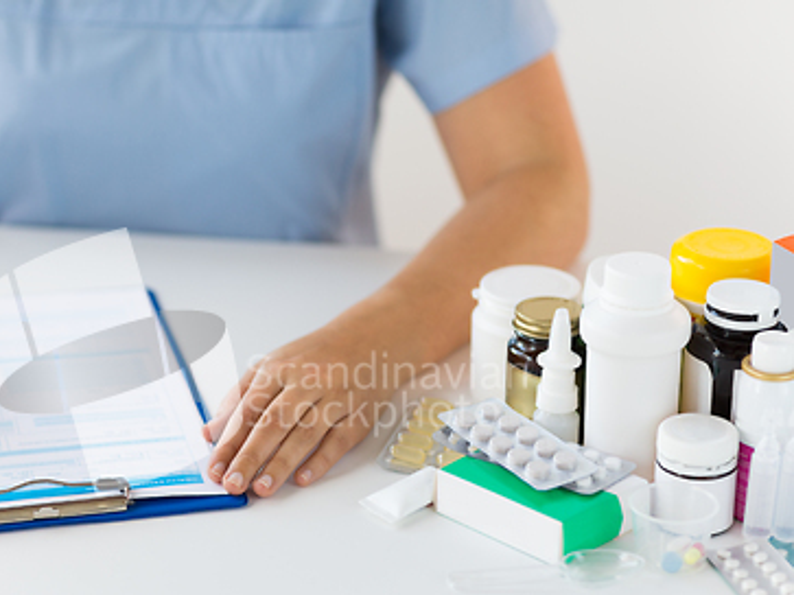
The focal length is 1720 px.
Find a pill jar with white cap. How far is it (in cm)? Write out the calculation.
Pixel: (633, 357)
Opposite edges: (624, 458), (641, 254)
Size in pixels = √((641 − 624)² + (458 − 254)²) = 205 px
True size ≈ 10.5 cm
Distance = focal length × true size / size in pixels = 1720 × 10.5 / 205 = 88.1 cm
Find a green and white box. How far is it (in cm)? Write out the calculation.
Pixel: (532, 510)
Opposite edges: (438, 493), (628, 526)
Size in pixels = √((628 − 438)² + (526 − 493)²) = 193 px
True size ≈ 10.0 cm
Distance = focal length × true size / size in pixels = 1720 × 10.0 / 193 = 89.1 cm
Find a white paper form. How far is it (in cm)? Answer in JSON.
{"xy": [1, 436], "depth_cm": 99.9}
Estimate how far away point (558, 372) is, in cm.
92.7
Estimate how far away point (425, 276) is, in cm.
111.3
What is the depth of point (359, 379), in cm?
103.4
